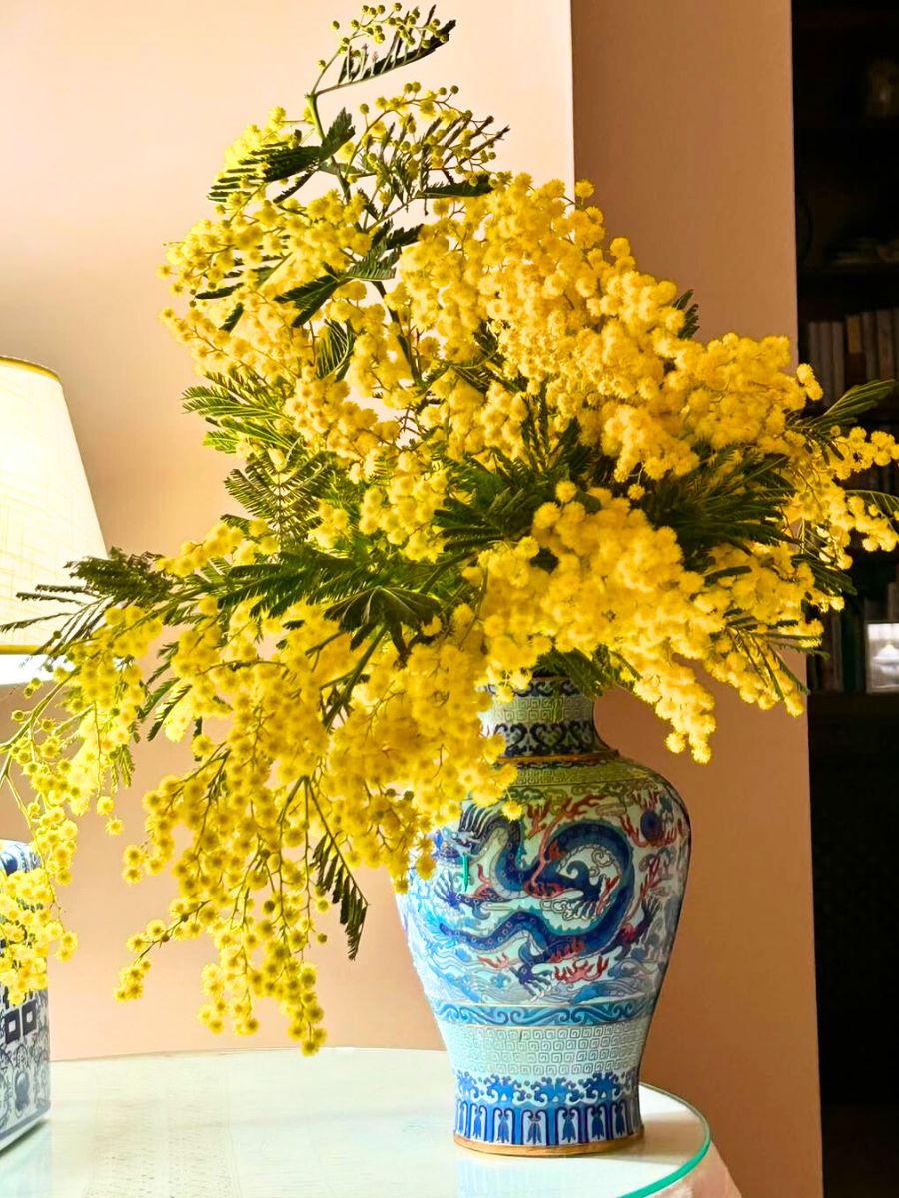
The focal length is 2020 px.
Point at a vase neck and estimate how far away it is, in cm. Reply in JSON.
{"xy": [544, 720], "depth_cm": 136.4}
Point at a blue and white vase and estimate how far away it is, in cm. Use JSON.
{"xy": [550, 933], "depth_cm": 131.2}
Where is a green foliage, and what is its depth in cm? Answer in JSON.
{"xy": [341, 889], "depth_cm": 117.0}
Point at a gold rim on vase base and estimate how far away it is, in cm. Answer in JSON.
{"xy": [544, 1146], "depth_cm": 133.7}
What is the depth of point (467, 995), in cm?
133.6
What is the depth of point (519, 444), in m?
1.255
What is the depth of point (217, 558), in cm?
126.6
